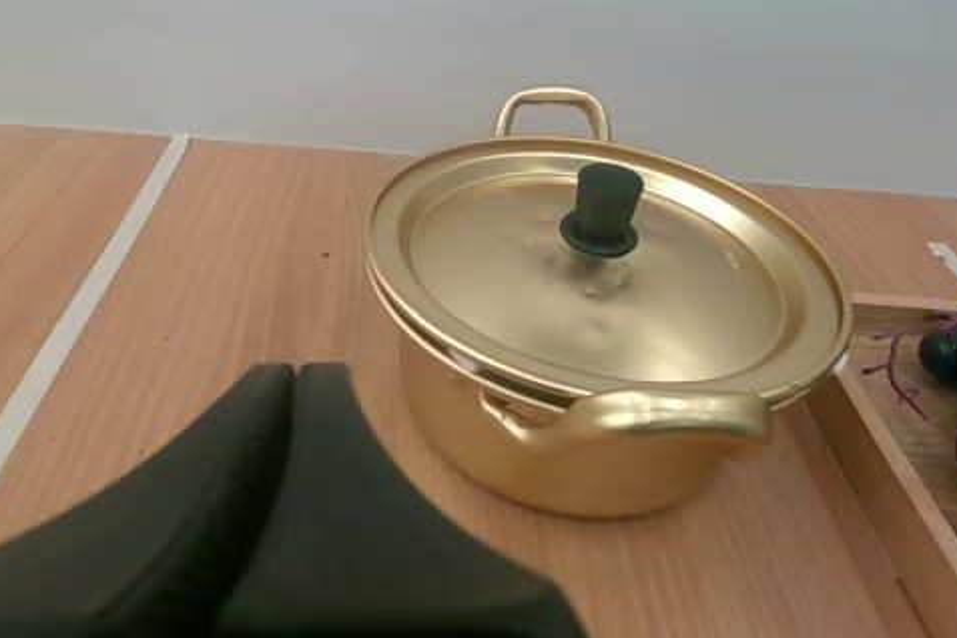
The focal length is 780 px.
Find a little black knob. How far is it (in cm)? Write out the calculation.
Position in the image: (602, 207)
Endpoints: (593, 255), (611, 165)
Size in pixels = sqrt((611 - 593)**2 + (255 - 165)**2) = 92 px
Physical size ~ 3.3 cm
Depth = focal length * physical size / size in pixels = 780 * 3.3 / 92 = 28.0 cm
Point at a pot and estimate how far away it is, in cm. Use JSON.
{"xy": [598, 412], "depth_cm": 20.9}
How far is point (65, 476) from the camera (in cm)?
27.6
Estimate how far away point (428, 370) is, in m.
0.266
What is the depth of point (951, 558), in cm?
24.0
